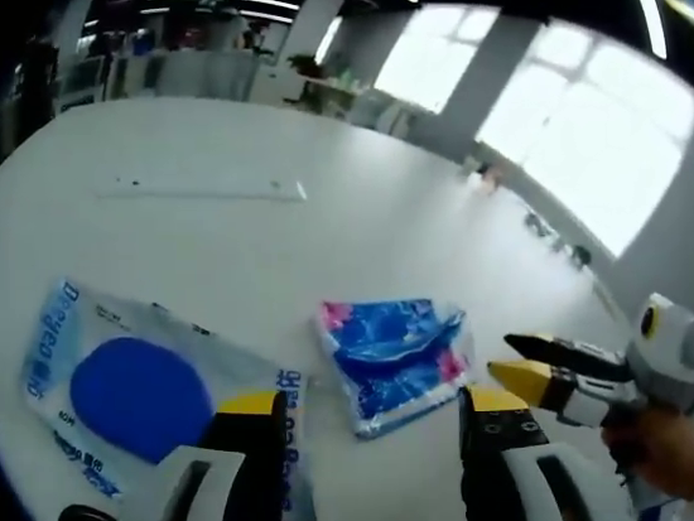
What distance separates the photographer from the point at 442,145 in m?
2.569

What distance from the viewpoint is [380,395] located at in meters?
0.175

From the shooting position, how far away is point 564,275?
64.4 centimetres

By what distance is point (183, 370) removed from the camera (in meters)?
0.132

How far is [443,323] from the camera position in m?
0.211

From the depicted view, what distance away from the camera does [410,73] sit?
2.943 meters

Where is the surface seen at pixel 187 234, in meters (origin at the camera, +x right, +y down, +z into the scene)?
(-0.158, -0.028, 0.231)

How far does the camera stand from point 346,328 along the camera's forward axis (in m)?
0.207

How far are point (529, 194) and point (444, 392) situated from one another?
2.268 meters

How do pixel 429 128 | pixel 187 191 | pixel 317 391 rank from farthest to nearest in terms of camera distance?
pixel 429 128 → pixel 187 191 → pixel 317 391

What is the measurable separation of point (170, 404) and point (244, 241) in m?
0.172

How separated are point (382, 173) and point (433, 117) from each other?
8.859 feet

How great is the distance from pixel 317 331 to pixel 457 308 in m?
0.179

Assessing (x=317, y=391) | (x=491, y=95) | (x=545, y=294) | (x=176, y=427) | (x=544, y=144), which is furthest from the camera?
(x=491, y=95)

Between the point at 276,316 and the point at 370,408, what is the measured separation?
100 millimetres

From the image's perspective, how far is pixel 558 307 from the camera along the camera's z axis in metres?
0.437

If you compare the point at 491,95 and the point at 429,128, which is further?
the point at 429,128

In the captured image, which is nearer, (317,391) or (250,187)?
(317,391)

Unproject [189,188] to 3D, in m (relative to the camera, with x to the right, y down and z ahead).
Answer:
(-0.196, -0.092, 0.284)

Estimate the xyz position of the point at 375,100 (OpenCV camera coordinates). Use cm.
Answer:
(27.3, -170.5, 247.0)

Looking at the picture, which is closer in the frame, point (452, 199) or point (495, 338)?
point (495, 338)

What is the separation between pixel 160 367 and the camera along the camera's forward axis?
0.125m

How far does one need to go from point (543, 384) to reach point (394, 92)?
157.16 inches
